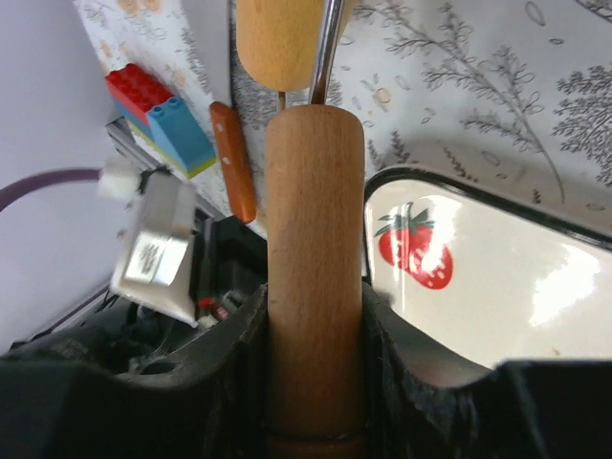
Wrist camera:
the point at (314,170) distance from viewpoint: 4 inches
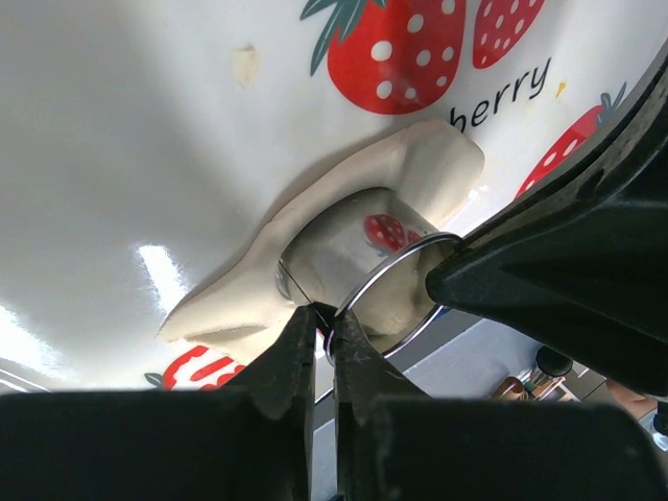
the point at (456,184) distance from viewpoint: 7 inches
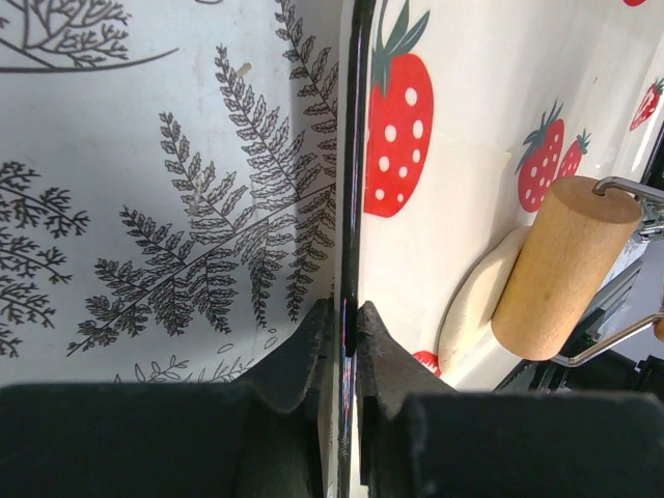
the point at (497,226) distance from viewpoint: 9 inches
